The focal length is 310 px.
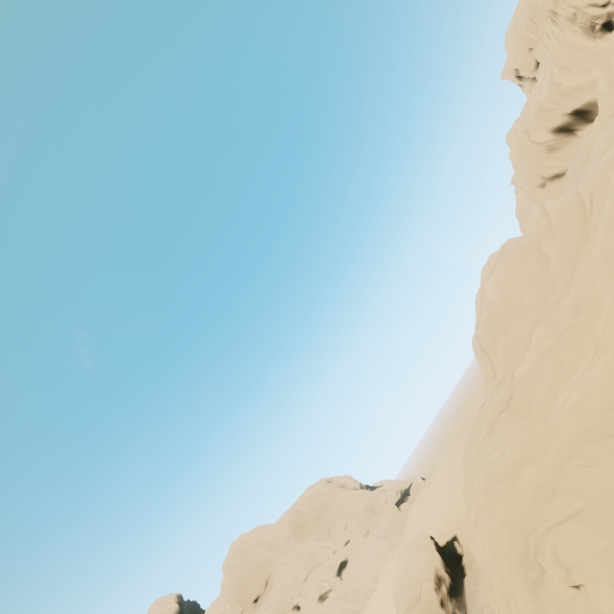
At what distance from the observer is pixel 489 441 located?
15.7 meters

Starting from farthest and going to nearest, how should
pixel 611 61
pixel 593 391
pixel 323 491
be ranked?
1. pixel 323 491
2. pixel 611 61
3. pixel 593 391

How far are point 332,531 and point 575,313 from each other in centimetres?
6077

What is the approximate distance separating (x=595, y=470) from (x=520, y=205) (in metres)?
30.0

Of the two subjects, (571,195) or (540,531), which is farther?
(571,195)

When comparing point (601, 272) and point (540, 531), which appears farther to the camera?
point (601, 272)

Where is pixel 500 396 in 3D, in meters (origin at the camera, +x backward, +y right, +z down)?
(-16.72, 10.53, 4.89)

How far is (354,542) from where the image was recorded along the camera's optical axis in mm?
54219

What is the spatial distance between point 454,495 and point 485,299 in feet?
117

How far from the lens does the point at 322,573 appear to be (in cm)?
5200

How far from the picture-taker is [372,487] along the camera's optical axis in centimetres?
7006

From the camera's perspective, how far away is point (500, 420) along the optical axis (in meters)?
15.8

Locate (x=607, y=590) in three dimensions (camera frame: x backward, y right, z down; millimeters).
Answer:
(-9367, 9177, 8650)

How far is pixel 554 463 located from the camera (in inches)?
459

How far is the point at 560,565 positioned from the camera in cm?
1023

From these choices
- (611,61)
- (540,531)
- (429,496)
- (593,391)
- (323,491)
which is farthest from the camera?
(323,491)

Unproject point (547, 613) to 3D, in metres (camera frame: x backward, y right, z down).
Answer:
(-10.61, 8.31, 10.59)

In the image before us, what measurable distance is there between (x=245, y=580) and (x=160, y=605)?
98.5 ft

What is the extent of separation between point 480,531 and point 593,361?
8.89 meters

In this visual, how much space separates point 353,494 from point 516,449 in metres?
57.9

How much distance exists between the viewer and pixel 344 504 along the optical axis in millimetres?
61062

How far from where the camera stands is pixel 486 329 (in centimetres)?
1820

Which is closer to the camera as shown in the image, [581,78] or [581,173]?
[581,173]
